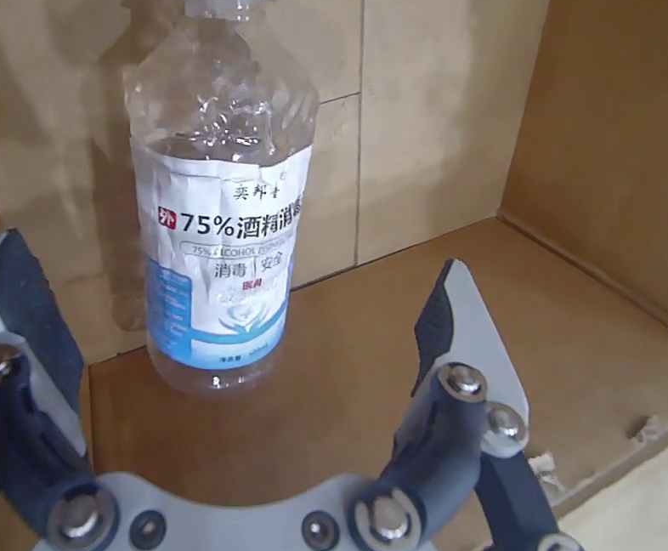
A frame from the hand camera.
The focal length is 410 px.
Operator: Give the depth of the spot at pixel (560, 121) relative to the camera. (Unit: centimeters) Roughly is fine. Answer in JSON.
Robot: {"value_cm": 25}
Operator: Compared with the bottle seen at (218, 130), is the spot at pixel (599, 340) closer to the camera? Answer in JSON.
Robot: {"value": false}
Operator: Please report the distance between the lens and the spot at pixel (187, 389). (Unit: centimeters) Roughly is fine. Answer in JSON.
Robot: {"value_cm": 18}
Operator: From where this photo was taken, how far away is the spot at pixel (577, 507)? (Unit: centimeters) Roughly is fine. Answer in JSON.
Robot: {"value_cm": 18}
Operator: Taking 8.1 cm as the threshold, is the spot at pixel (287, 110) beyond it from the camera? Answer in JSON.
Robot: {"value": true}
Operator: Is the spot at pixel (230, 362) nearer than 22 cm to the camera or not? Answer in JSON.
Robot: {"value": true}
